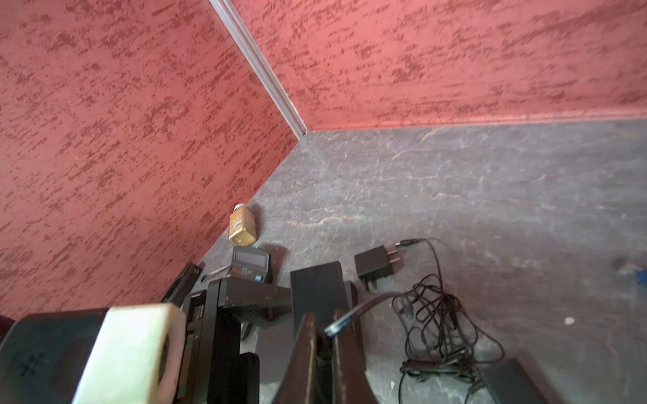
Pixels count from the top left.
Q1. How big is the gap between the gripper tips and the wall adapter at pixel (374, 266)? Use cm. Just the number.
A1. 24.7

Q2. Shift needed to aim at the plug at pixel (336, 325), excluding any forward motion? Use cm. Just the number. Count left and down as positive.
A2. (-0.7, -1.1)

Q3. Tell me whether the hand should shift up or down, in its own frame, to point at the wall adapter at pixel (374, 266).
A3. down

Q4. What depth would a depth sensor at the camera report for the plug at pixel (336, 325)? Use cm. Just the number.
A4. 8.2

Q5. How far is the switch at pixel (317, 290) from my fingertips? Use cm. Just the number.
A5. 2.2

